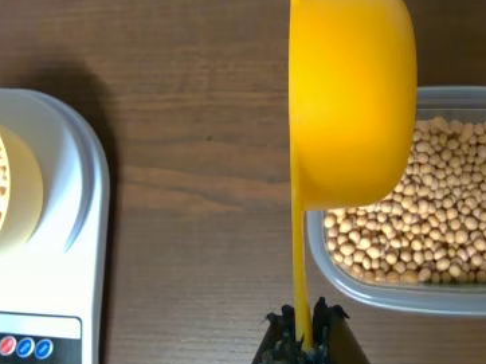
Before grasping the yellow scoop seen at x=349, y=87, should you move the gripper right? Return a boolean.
true
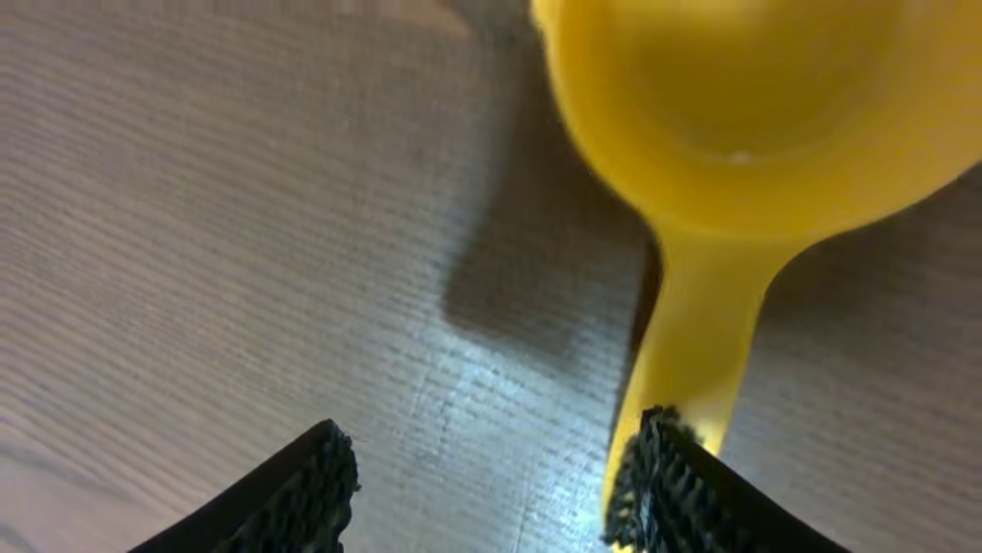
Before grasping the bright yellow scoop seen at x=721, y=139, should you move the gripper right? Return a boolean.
true
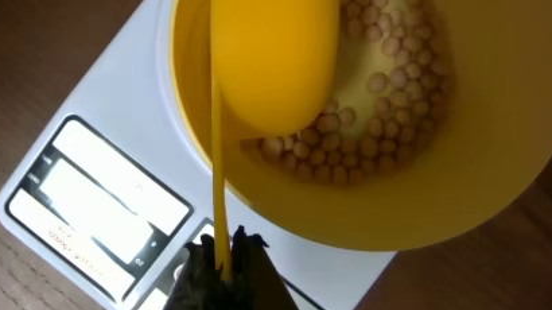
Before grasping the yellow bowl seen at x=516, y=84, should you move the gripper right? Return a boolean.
true
